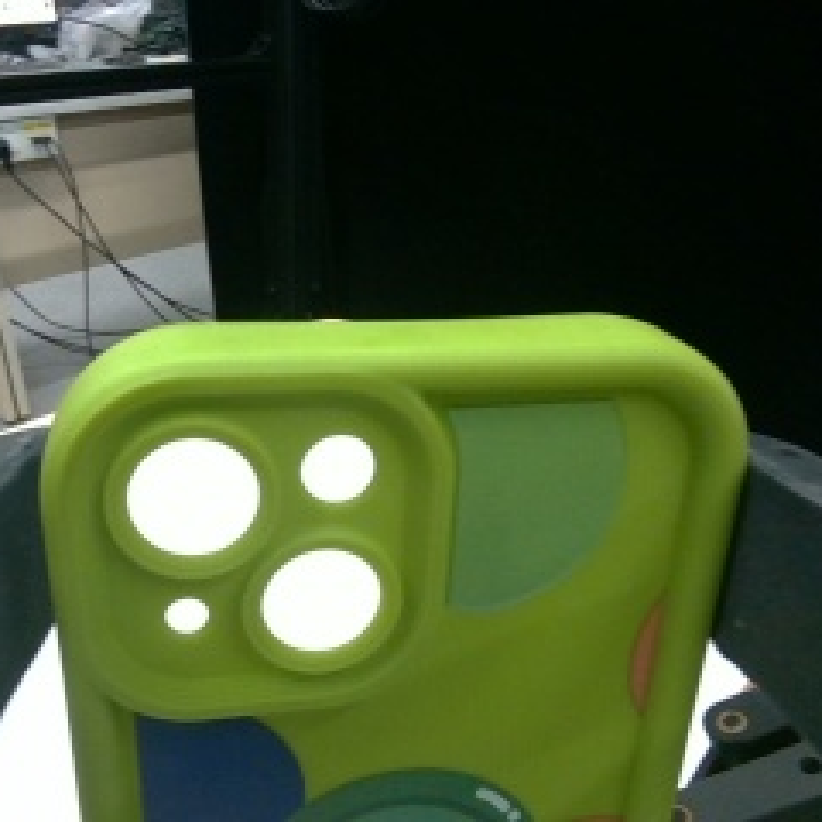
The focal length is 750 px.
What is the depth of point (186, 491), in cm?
8.0
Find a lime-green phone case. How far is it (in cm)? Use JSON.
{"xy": [388, 515], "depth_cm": 8.2}
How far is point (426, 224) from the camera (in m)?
1.281
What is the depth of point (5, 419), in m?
1.766
